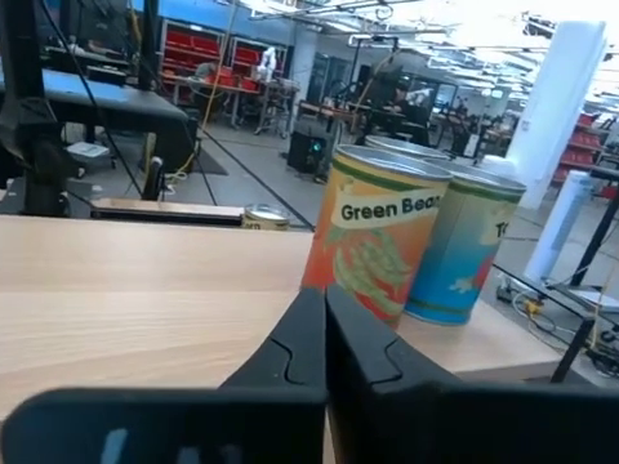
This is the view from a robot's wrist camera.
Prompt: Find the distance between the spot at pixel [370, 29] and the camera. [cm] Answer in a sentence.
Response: The estimated depth of the spot at pixel [370, 29] from the camera is 449.3cm.

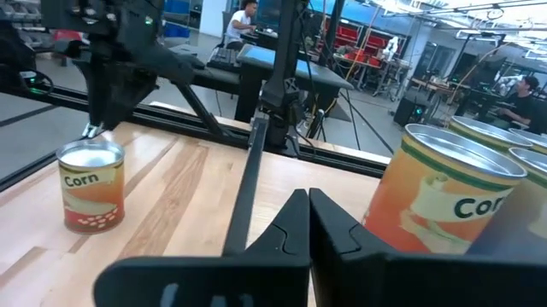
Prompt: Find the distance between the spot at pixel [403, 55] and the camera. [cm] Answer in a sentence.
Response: The estimated depth of the spot at pixel [403, 55] from the camera is 466.2cm.

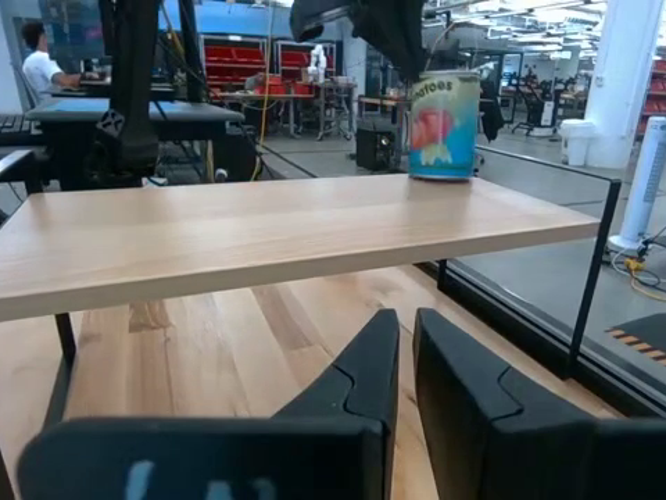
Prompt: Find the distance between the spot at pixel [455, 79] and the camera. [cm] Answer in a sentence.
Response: The estimated depth of the spot at pixel [455, 79] from the camera is 40.1cm.

